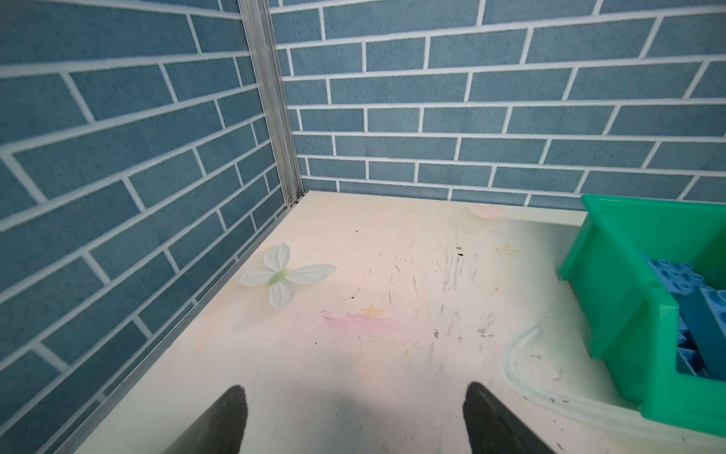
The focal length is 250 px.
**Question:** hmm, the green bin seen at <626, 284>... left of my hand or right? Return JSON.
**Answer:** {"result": "right"}

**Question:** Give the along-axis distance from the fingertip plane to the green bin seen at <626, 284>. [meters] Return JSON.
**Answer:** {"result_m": 0.098}

